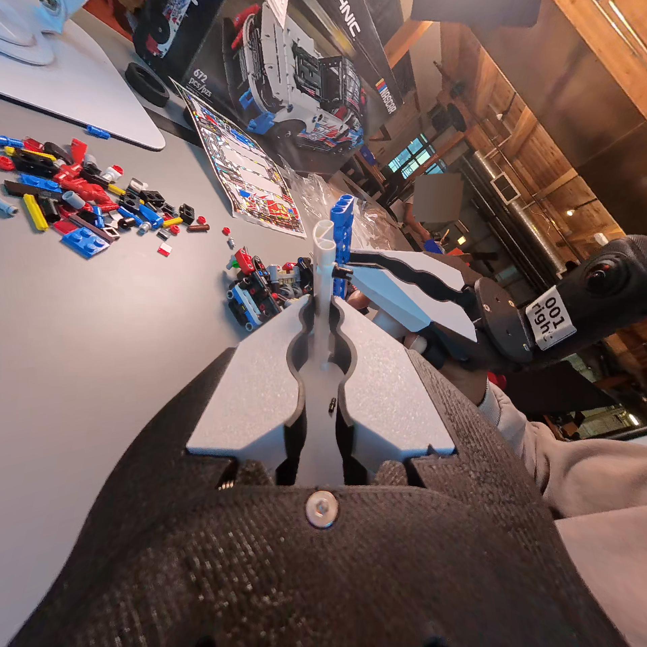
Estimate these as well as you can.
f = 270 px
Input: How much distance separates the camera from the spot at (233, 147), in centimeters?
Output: 37.6 centimeters
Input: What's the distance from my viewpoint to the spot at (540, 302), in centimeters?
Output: 20.8 centimeters
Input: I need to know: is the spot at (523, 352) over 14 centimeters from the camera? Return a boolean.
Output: True
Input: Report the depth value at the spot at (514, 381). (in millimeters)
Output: 1254 millimeters
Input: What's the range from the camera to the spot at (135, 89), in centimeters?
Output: 30.4 centimeters
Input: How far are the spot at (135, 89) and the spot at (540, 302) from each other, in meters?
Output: 0.460 meters
